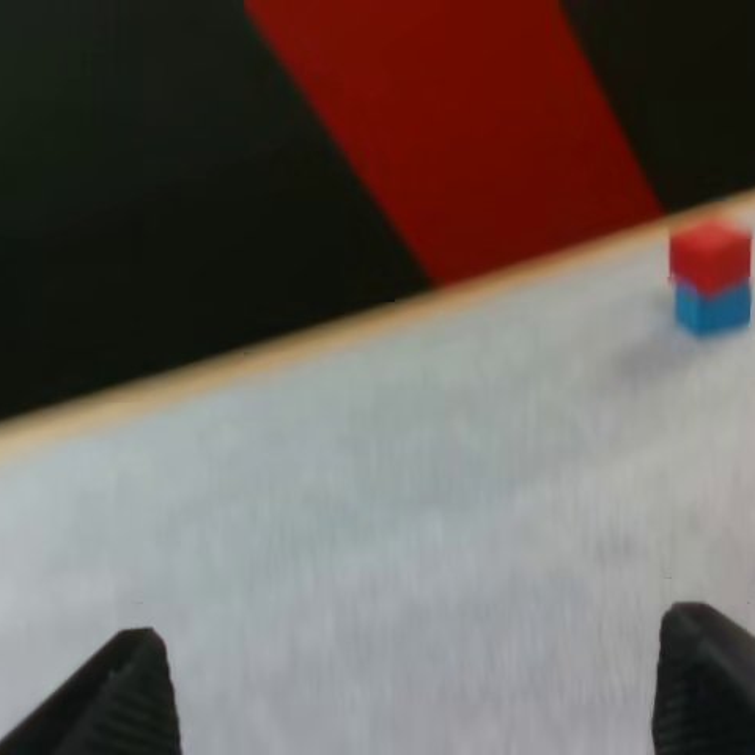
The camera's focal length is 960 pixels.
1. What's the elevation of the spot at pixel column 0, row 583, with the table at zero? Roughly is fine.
~0 cm
